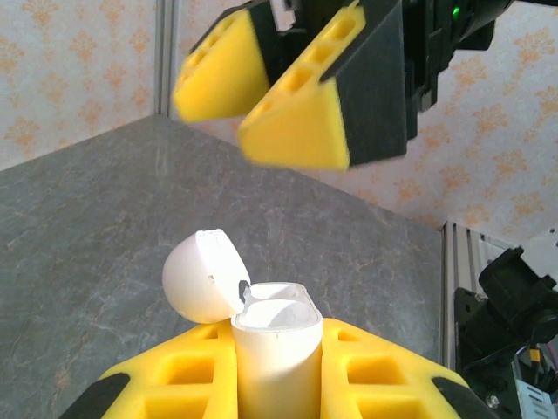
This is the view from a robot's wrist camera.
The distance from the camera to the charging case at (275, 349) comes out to 0.07 m.
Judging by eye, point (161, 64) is 0.80 m from the camera.
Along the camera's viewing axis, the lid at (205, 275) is 0.07 m out.
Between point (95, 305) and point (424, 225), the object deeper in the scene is point (424, 225).
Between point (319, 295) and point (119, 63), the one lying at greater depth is point (119, 63).
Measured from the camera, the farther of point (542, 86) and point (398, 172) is point (398, 172).
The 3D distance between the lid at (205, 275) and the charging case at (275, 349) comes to 0.02 m.
